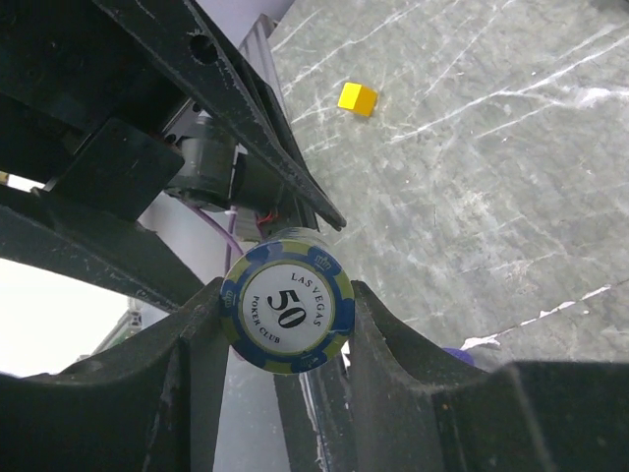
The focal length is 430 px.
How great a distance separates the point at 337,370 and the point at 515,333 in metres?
0.173

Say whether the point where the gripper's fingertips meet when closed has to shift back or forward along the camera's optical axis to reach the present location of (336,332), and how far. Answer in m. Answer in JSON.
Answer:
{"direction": "back", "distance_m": 0.025}

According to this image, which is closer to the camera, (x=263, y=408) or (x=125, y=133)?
(x=125, y=133)

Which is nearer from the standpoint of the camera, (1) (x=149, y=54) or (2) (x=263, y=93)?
(1) (x=149, y=54)

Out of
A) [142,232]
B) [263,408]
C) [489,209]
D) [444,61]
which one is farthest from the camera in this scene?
[263,408]

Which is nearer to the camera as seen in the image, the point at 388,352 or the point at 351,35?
the point at 388,352

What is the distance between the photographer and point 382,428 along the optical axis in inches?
3.32

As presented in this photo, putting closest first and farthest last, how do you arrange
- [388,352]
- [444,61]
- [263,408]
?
[388,352] → [444,61] → [263,408]

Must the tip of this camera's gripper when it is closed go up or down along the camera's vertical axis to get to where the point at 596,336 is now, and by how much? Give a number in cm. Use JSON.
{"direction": "down", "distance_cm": 4.2}

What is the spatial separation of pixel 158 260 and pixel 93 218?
0.030m

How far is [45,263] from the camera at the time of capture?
142 millimetres

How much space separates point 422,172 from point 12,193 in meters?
0.306

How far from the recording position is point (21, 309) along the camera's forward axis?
1.668m

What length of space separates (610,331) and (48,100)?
11.77 inches

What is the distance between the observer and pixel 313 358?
12.5 cm

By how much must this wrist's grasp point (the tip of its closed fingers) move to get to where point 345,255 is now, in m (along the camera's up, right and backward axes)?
(-0.001, 0.039, -0.277)

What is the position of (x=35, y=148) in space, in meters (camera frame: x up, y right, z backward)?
(0.032, -0.102, -0.153)

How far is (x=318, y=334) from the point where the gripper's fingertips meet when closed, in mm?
29

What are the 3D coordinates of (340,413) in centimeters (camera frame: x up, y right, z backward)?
(-16.3, 2.4, -39.3)

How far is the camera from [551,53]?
301 millimetres

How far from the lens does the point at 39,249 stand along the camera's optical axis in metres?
0.140

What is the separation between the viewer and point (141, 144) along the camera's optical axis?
17.1 centimetres

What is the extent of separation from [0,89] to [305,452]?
0.395 metres

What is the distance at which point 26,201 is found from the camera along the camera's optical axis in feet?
0.455

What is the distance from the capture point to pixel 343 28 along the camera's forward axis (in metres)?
0.489

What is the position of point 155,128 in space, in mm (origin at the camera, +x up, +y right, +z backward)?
(45, -66, -176)

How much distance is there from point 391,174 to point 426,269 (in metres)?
0.098
